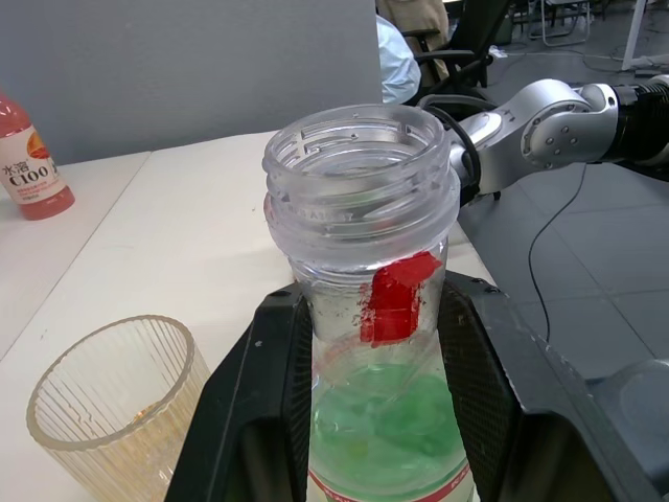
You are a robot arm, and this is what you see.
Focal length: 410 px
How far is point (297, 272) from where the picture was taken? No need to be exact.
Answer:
roughly 8 cm
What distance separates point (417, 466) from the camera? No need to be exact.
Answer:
roughly 10 cm
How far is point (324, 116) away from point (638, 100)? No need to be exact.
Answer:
roughly 33 cm
